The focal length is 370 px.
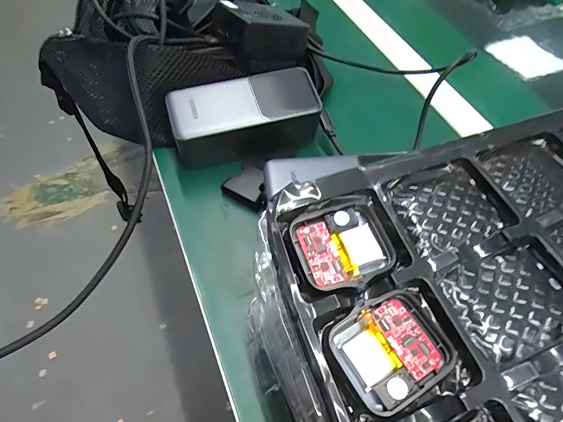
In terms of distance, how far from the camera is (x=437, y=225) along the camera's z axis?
179 millimetres

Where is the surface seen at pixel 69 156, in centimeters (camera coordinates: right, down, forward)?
(-72.5, -18.5, 125.9)

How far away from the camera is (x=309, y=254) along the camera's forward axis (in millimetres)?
164

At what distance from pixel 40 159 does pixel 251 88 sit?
1.21m

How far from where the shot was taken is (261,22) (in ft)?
1.14

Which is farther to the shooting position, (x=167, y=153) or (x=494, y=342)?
(x=167, y=153)

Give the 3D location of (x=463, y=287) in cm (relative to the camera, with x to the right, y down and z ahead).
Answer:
(8.0, 3.4, 16.2)

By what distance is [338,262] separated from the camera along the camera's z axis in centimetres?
16.4

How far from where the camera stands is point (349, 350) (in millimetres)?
146

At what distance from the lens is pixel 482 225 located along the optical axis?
0.586ft

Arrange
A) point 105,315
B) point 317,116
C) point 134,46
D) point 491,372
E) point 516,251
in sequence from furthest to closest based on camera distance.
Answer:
point 105,315 > point 317,116 > point 134,46 > point 516,251 > point 491,372

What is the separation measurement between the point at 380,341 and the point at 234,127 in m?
0.21

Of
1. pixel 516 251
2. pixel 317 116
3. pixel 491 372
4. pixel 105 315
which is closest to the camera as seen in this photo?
pixel 491 372

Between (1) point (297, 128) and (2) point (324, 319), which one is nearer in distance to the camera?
(2) point (324, 319)

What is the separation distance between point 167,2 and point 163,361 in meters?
0.78

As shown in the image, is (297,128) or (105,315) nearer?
(297,128)

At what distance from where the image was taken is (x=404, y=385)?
0.14 meters

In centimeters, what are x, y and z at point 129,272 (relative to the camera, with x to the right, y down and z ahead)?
(-36.5, 14.7, 88.3)

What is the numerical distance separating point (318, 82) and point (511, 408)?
0.33 metres

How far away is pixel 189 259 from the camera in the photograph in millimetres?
298

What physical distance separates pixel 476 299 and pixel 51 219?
1163mm

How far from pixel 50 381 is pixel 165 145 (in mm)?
786

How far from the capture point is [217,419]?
840 mm
